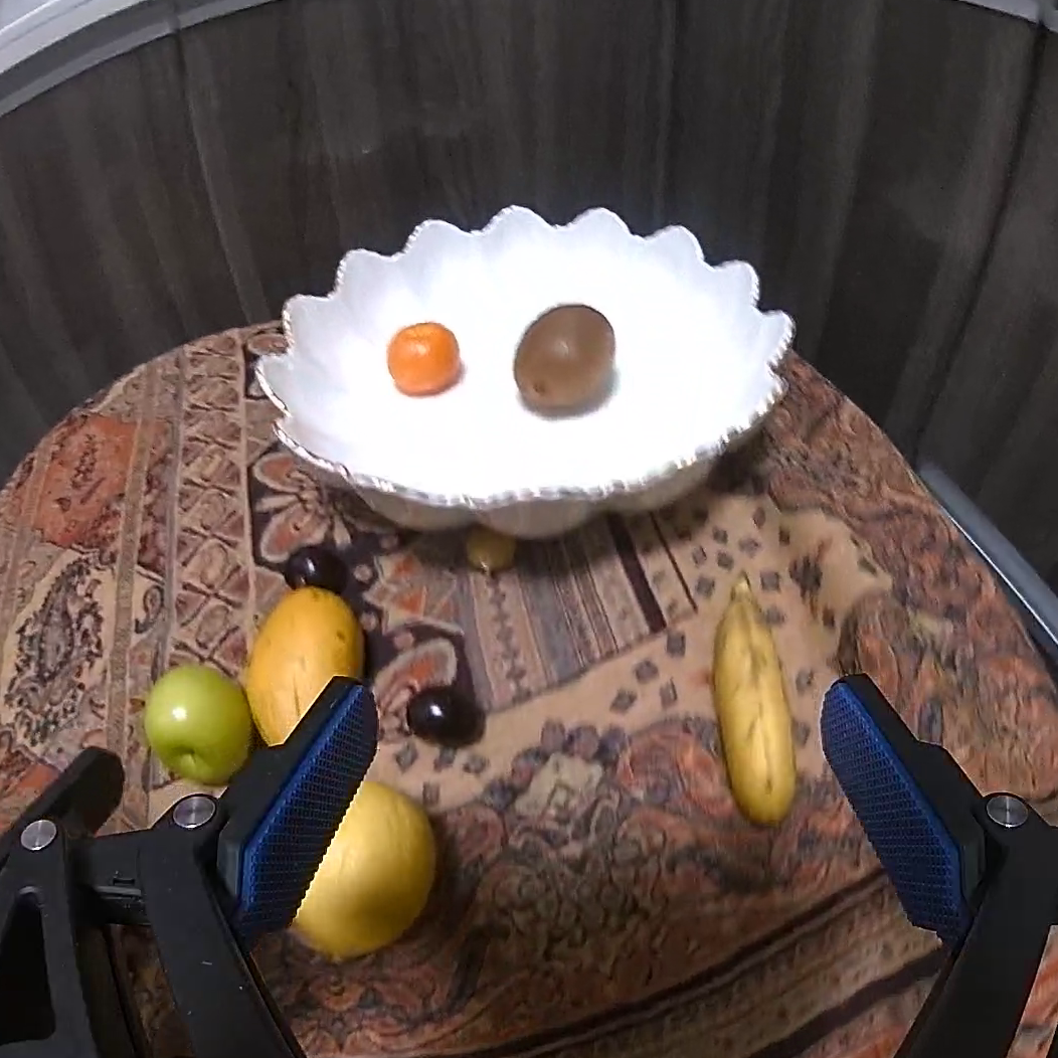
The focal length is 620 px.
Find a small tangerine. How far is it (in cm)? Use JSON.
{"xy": [422, 356], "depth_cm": 34.3}
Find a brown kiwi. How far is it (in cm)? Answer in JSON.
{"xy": [564, 359], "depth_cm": 32.1}
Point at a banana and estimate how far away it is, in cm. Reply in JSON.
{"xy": [752, 732], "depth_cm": 20.6}
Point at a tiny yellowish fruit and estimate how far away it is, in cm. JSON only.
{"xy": [491, 547], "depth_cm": 27.6}
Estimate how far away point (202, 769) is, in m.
0.191
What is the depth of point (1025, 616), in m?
0.340
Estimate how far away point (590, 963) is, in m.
0.170
